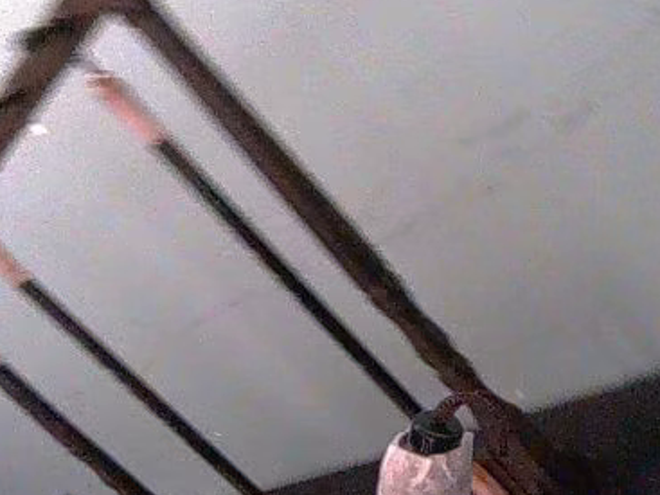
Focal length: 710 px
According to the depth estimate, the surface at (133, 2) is twenty-one centimetres from the camera.
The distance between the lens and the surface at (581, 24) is thirty-three centimetres.
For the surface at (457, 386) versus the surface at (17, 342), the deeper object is the surface at (17, 342).
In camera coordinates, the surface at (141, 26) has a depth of twenty-two centimetres.
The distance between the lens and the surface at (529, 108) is thirty-six centimetres.
